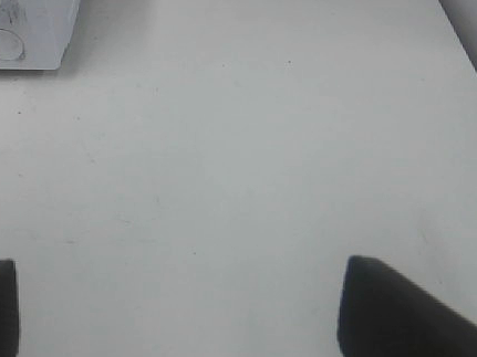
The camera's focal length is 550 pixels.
Distance from the claw tips to the round button at 2,43 is estimated at 43 centimeters.
